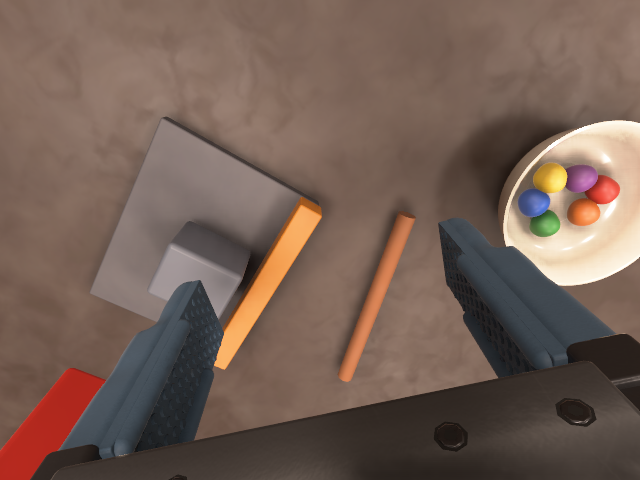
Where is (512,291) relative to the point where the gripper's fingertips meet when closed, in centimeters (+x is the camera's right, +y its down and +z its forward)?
(4.7, -0.3, -5.7)

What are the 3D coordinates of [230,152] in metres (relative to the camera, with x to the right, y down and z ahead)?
(-0.072, -0.071, 0.305)

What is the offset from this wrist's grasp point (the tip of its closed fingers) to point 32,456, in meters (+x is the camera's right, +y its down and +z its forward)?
(-0.106, 0.062, -0.016)

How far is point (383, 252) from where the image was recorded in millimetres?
340

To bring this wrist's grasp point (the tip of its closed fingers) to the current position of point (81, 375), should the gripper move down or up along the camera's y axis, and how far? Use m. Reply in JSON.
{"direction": "down", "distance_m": 0.045}

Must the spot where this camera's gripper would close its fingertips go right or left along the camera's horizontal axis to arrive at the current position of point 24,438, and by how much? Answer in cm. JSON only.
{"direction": "left", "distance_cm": 11.2}

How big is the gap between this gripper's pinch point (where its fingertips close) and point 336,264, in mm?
200

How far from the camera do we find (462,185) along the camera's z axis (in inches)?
12.77

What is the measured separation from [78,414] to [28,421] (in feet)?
0.06

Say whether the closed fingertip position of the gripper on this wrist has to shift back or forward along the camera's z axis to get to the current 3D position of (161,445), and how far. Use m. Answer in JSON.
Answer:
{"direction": "back", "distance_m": 0.053}

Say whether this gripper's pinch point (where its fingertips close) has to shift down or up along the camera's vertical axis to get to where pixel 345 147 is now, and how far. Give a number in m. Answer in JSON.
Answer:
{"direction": "up", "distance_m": 0.092}

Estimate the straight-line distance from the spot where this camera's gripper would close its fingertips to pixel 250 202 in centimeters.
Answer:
17.8

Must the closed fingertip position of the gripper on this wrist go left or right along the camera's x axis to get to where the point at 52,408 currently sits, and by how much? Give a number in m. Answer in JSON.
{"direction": "left", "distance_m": 0.111}

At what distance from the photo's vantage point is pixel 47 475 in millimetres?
78

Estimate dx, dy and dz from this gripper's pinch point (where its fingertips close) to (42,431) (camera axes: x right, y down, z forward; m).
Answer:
(-0.109, 0.057, -0.007)

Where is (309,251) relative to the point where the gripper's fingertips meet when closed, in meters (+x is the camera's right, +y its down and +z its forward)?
(-0.012, -0.006, 0.194)

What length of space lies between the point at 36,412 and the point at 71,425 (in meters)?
0.01

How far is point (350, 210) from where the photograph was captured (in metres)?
0.33

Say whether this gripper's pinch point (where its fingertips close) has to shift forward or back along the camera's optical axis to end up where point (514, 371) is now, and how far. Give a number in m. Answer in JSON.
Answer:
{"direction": "back", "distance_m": 0.056}

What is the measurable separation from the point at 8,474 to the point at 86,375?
4.7cm
